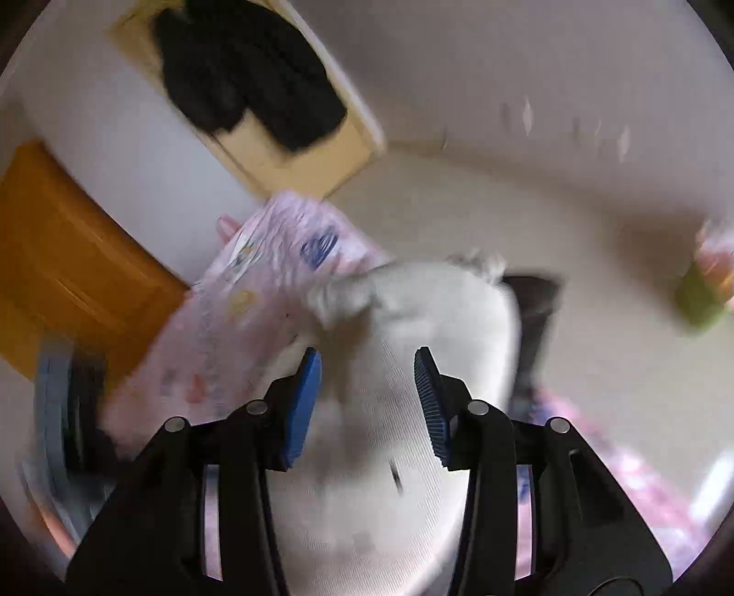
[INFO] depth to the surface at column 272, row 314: 26.9in.
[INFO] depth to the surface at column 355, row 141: 72.3in.
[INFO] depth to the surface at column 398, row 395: 7.0in.
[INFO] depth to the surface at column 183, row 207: 58.3in.
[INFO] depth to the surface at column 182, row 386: 30.2in.
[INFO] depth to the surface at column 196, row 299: 41.0in.
